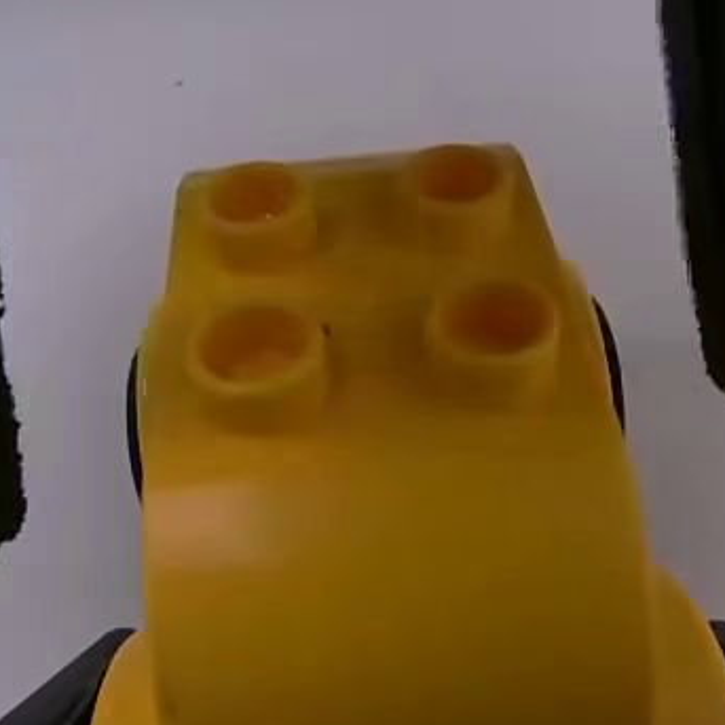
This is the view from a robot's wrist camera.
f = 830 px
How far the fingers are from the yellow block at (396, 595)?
About 4.6 cm
